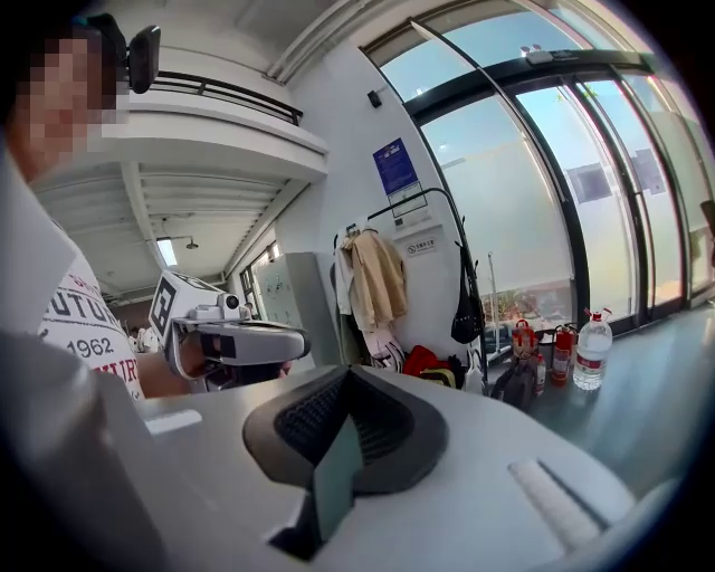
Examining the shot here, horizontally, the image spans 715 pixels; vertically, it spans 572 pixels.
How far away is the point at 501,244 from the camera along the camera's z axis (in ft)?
3.856

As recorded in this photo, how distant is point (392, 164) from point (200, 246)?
384.9cm

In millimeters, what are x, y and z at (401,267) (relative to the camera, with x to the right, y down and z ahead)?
(391, -129, 1406)

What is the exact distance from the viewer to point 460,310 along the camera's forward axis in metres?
0.880

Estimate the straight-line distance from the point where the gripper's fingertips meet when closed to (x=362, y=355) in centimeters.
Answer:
153.9

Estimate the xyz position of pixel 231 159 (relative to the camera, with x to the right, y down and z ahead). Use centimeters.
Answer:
(-113.1, -112.8, 112.3)

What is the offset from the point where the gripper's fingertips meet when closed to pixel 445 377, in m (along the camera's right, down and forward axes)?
(0.572, 0.544, 0.806)

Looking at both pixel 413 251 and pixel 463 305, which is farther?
pixel 413 251

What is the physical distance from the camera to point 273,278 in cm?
193.5

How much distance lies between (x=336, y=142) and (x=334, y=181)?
1.568 ft

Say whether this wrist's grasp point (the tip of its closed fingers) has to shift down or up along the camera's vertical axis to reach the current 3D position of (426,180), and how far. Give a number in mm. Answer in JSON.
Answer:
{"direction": "up", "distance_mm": 856}

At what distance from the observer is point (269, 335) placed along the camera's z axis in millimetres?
132

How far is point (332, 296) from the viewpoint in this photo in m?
2.025

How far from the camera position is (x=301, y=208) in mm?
2123

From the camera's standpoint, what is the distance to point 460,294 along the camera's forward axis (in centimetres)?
91.2

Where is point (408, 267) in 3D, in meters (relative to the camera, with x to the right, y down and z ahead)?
(0.451, -0.130, 1.408)

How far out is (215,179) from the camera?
1438mm

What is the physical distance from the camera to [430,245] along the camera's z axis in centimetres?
126.7

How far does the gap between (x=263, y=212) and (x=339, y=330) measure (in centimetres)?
245.0

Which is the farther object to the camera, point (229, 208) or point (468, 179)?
point (229, 208)

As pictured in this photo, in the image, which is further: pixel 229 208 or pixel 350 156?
pixel 229 208

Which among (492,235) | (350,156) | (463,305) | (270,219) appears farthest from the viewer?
(270,219)

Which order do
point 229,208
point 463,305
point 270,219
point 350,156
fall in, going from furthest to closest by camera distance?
point 270,219 > point 229,208 > point 350,156 > point 463,305

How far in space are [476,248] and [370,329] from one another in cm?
117.6

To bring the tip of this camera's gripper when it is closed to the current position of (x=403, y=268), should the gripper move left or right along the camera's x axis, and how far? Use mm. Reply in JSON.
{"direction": "right", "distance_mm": 421}

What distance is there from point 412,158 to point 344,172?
0.740 m

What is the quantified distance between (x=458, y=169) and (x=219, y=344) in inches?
75.59
